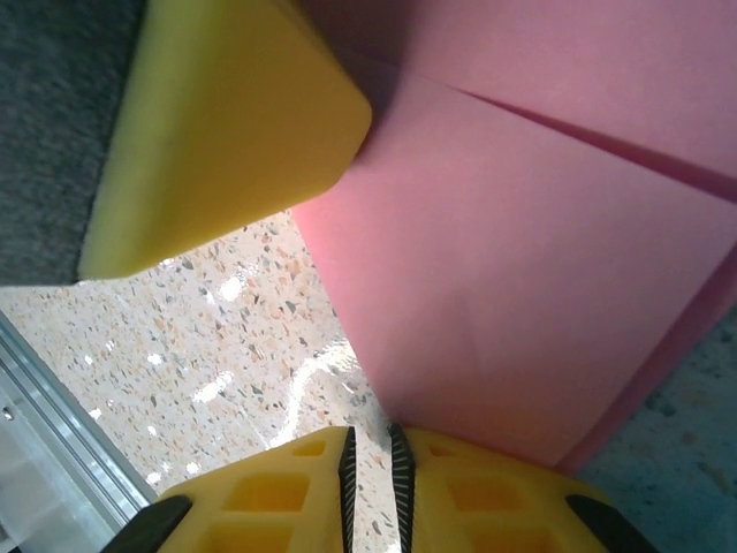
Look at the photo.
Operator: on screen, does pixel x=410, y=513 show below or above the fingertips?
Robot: below
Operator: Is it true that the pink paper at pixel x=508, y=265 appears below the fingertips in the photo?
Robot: no
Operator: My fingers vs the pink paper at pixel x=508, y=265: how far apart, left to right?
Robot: 0.019 metres to the right
